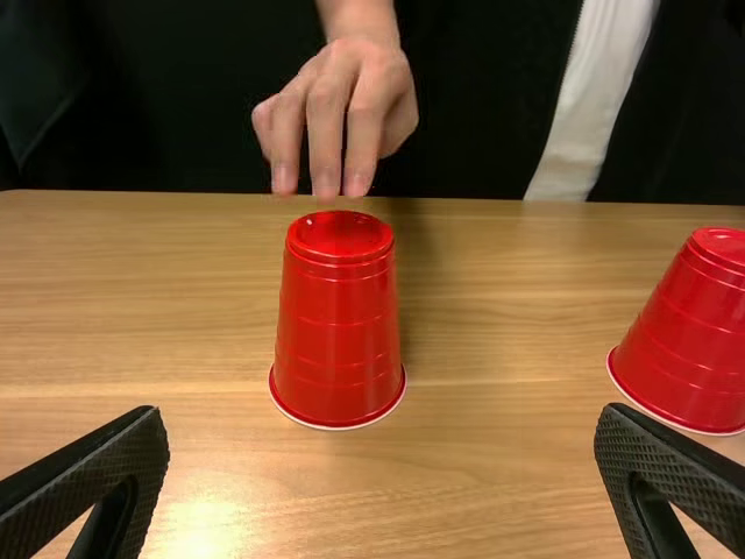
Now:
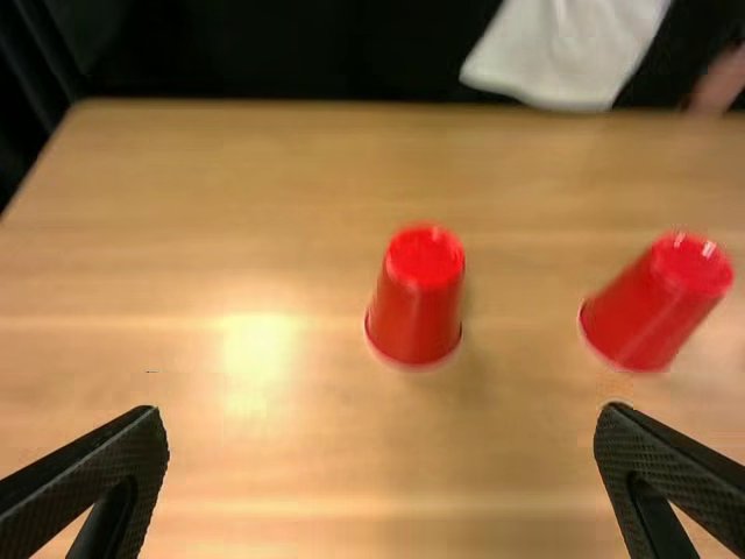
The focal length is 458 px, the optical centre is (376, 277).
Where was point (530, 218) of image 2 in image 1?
[519, 280]
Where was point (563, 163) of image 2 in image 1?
[542, 238]
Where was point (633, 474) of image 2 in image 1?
on the gripper
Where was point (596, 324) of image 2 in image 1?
[637, 372]
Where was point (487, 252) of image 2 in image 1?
[476, 310]
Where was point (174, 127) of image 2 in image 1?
[108, 209]
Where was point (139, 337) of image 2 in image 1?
out of view
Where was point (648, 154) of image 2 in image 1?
[627, 231]
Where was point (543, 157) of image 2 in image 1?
[519, 234]
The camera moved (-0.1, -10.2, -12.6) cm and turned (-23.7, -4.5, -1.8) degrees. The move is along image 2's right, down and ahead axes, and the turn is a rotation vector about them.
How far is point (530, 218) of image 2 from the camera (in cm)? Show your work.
Same point in image 1: (519, 280)
Lens distortion: small
With the camera's turn undone = (519, 280) rotated by (23.7, 4.5, 1.8) degrees = (578, 82)
Shift in y = 82 − 218 = -136 px
Pixels from centre = 82 − 277 = -195 px
Depth = (focal length × move down − pixels from centre × move ahead) ÷ shift = (458 × (-10.2) − (-195) × (-12.6)) ÷ (-136) = (-4671.6 − 2457) ÷ (-136) = -7128.6 ÷ (-136) = 52.4 cm
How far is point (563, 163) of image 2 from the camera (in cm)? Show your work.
Same point in image 1: (542, 238)
Lens distortion: small
With the camera's turn undone = (542, 238) rotated by (23.7, 4.5, 1.8) degrees = (615, 29)
Shift in y = 29 − 163 = -134 px
Pixels from centre = 29 − 277 = -248 px
Depth = (focal length × move down − pixels from centre × move ahead) ÷ shift = (458 × (-10.2) − (-248) × (-12.6)) ÷ (-134) = (-4671.6 − 3124.8) ÷ (-134) = -7796.4 ÷ (-134) = 58.2 cm
